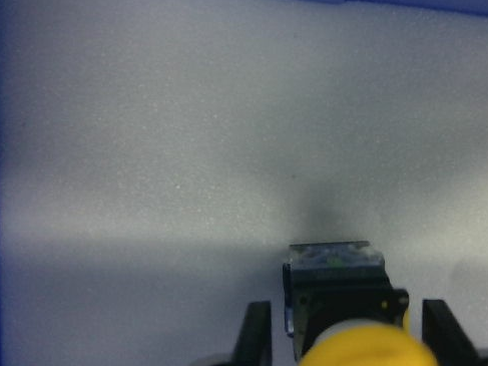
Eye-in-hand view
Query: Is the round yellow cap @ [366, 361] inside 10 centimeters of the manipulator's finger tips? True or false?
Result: true
